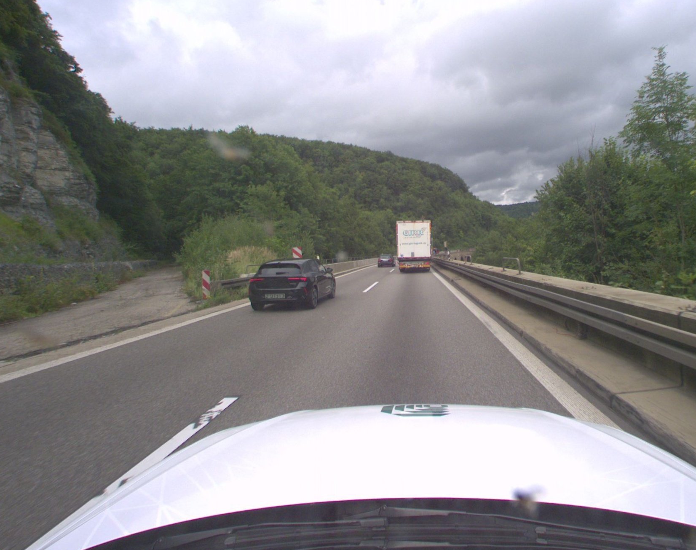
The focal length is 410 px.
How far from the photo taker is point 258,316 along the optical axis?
10467 millimetres

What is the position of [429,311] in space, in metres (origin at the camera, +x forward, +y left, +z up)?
(10.70, -2.23, -0.95)

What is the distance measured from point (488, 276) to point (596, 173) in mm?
7220

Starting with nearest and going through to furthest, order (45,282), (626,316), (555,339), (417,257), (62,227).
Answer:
(626,316), (555,339), (45,282), (417,257), (62,227)

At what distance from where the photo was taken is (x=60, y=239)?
134ft

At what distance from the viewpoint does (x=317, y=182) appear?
73.6 metres

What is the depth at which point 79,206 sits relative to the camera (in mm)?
57258

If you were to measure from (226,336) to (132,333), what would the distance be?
2.89 metres

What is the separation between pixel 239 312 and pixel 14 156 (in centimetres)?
3965

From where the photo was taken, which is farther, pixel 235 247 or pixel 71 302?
pixel 235 247

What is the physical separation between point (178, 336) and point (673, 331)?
8507 millimetres

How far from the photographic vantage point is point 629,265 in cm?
1312

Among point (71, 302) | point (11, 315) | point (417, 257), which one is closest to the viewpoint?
point (11, 315)

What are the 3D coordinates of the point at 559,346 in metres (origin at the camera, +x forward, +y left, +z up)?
(5.62, -3.10, -1.04)

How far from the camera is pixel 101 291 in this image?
981 inches

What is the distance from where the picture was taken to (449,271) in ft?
95.6

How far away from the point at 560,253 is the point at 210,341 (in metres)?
17.1

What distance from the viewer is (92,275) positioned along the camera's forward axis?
23.6 m

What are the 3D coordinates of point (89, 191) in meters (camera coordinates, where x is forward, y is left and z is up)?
(59.57, 33.54, 11.18)

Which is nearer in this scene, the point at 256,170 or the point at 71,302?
the point at 71,302

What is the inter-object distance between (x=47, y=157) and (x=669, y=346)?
61.0m

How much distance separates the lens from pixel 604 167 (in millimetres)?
15595

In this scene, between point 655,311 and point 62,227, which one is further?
point 62,227
